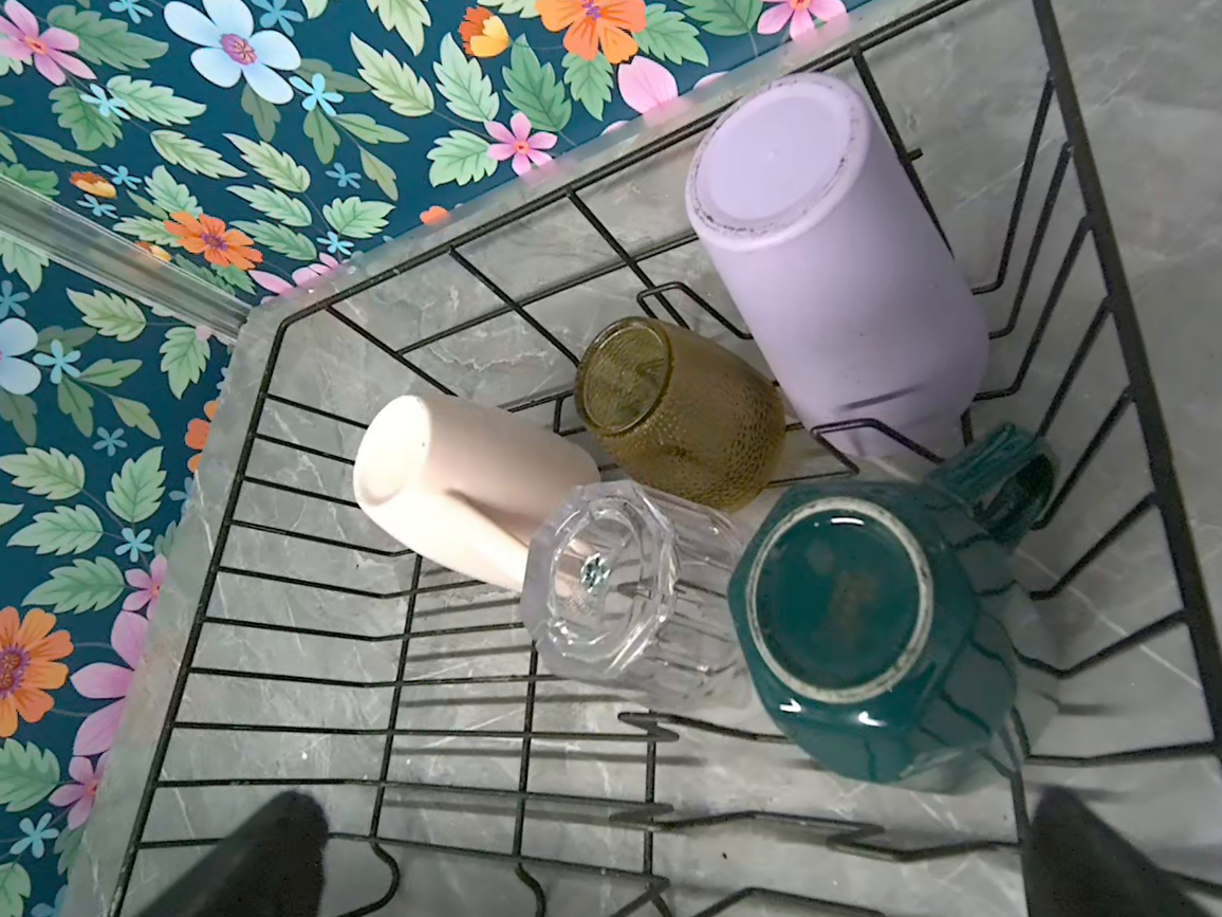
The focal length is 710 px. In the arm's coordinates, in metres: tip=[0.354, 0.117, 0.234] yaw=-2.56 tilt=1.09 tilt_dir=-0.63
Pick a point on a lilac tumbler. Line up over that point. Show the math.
Lilac tumbler: pixel (812, 222)
Spot straight below the gripper: (1009, 832)
Error right in the image ≈ 0.013 m (measured parallel to the ground, though from here the point appears left of the landing spot)
Error up in the image ≈ 0.140 m
Image right, in the arm's axes = (cos(yaw), sin(yaw)) = (cos(-2.56), sin(-2.56)) = (-0.836, -0.549)
Image up, in the arm's axes = (-sin(yaw), cos(yaw)) = (0.549, -0.836)
Move = error right · image right + error up · image up = 0.013 · (-0.836, -0.549) + 0.140 · (0.549, -0.836) = (0.066, -0.124) m
New position = tip + move = (0.354, 0.117) + (0.066, -0.124) = (0.420, -0.007) m
Length of the move = √(0.066² + (-0.124)²) = 0.140 m
Lined up to begin with (within 0.02 m)? 0.140 ≥ 0.02, so no
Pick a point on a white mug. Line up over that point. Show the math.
White mug: pixel (460, 478)
Spot straight below the gripper: (1009, 832)
Error right in the image ≈ -0.170 m
Error up in the image ≈ 0.129 m
Image right, in the arm's axes = (cos(yaw), sin(yaw)) = (cos(-2.56), sin(-2.56)) = (-0.836, -0.549)
Image up, in the arm's axes = (-sin(yaw), cos(yaw)) = (0.549, -0.836)
Move = error right · image right + error up · image up = -0.170 · (-0.836, -0.549) + 0.129 · (0.549, -0.836) = (0.213, -0.015) m
New position = tip + move = (0.354, 0.117) + (0.213, -0.015) = (0.567, 0.102) m
Length of the move = √(0.213² + (-0.015)²) = 0.214 m
Lined up to begin with (within 0.02 m)? 0.214 ≥ 0.02, so no
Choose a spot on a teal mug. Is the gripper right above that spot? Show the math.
Teal mug: pixel (875, 592)
Spot straight below the gripper: (1009, 832)
Error right in the image ≈ 0.009 m (measured parallel to the ground, though from here the point appears left of the landing spot)
Error up in the image ≈ 0.046 m
Image right, in the arm's axes = (cos(yaw), sin(yaw)) = (cos(-2.56), sin(-2.56)) = (-0.836, -0.549)
Image up, in the arm's axes = (-sin(yaw), cos(yaw)) = (0.549, -0.836)
Move = error right · image right + error up · image up = 0.009 · (-0.836, -0.549) + 0.046 · (0.549, -0.836) = (0.018, -0.043) m
New position = tip + move = (0.354, 0.117) + (0.018, -0.043) = (0.372, 0.074) m
Length of the move = √(0.018² + (-0.043)²) = 0.047 m
Lined up (within 0.02 m)? 0.047 ≥ 0.02, so no
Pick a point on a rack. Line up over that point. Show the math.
Rack: pixel (614, 893)
Spot straight below the gripper: (1009, 832)
Error right in the image ≈ -0.175 m
Error up in the image ≈ -0.021 m
Image right, in the arm's axes = (cos(yaw), sin(yaw)) = (cos(-2.56), sin(-2.56)) = (-0.836, -0.549)
Image up, in the arm's axes = (-sin(yaw), cos(yaw)) = (0.549, -0.836)
Move = error right · image right + error up · image up = -0.175 · (-0.836, -0.549) + (-0.021) · (0.549, -0.836) = (0.135, 0.114) m
New position = tip + move = (0.354, 0.117) + (0.135, 0.114) = (0.489, 0.231) m
Length of the move = √(0.135² + 0.114²) = 0.177 m
Lined up to begin with (within 0.02 m)? 0.177 ≥ 0.02, so no
